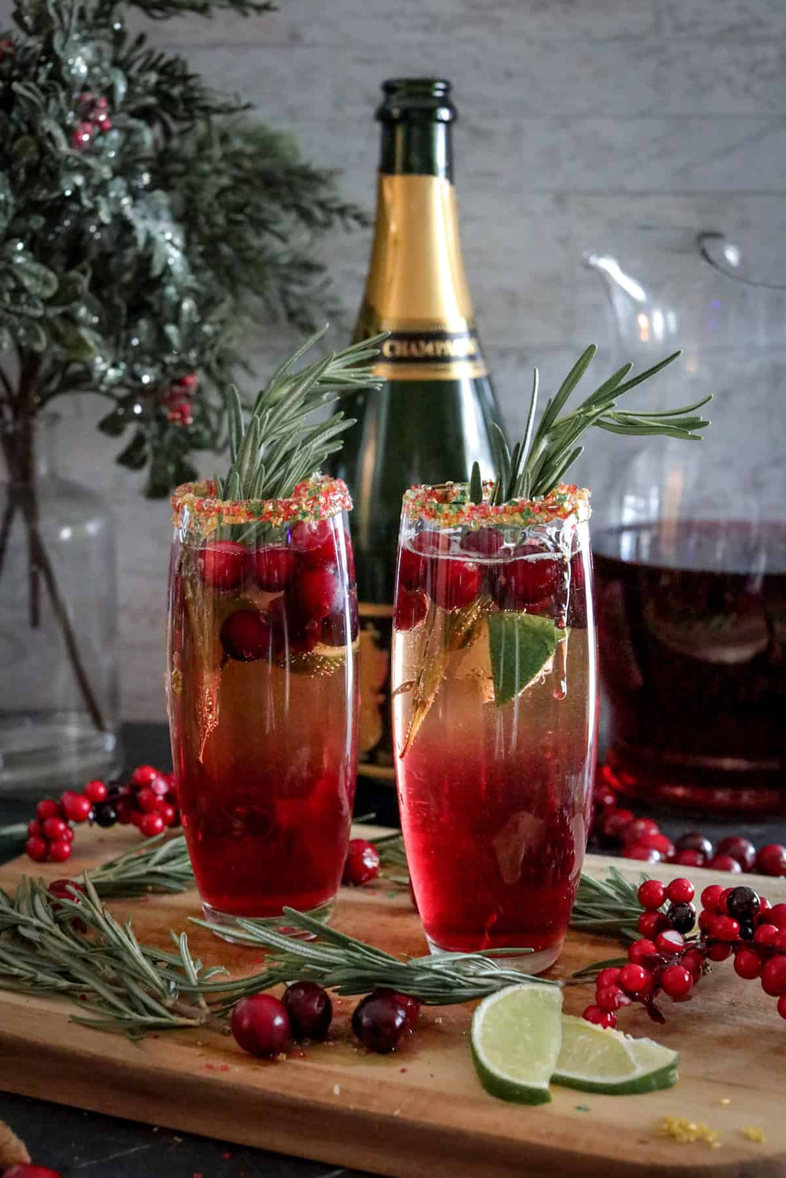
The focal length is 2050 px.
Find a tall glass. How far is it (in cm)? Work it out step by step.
Location: (495, 716)
Edge pixels: (488, 504), (498, 946)
Apparent size = sqrt((498 - 488)^2 + (946 - 504)^2) = 442 px
Actual size: about 13.9 cm
Distance from the camera = focal length * actual size / apparent size = 2050 * 13.9 / 442 = 64.5 cm
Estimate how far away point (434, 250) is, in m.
0.894
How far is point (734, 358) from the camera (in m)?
0.868
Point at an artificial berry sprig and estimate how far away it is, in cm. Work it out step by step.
Location: (103, 810)
Edge pixels: (27, 835), (175, 790)
Apparent size = sqrt((175 - 27)^2 + (835 - 790)^2) = 155 px
Actual size: about 6.1 cm
Distance from the camera = focal length * actual size / apparent size = 2050 * 6.1 / 155 = 80.7 cm
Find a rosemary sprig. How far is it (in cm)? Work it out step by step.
Location: (569, 429)
Edge pixels: (470, 478), (711, 396)
Apparent size = sqrt((711 - 470)^2 + (478 - 396)^2) = 255 px
Actual size: about 8.0 cm
Distance from the camera = focal length * actual size / apparent size = 2050 * 8.0 / 255 = 64.3 cm
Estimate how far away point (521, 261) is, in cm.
99.5
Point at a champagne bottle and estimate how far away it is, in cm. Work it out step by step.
Location: (416, 370)
Edge pixels: (378, 775), (435, 82)
Apparent size = sqrt((435 - 378)^2 + (775 - 82)^2) = 695 px
Actual size: about 30.5 cm
Distance from the camera = focal length * actual size / apparent size = 2050 * 30.5 / 695 = 90.0 cm
